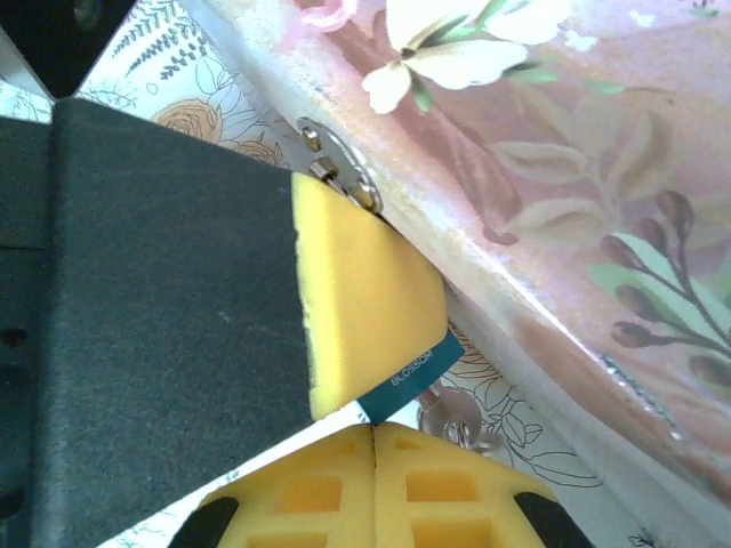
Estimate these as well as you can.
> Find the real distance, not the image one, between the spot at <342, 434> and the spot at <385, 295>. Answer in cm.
About 3.0 cm.
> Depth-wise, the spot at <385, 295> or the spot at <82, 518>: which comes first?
It looks like the spot at <82, 518> is nearer.
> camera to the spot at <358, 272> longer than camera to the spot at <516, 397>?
No.
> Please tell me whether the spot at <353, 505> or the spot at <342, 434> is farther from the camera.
My answer is the spot at <342, 434>.
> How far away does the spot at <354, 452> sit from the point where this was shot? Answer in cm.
Roughly 7.7 cm.
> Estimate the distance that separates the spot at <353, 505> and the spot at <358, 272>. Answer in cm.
Roughly 3.3 cm in a straight line.
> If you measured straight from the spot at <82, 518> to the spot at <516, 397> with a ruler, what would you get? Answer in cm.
Roughly 10.8 cm.
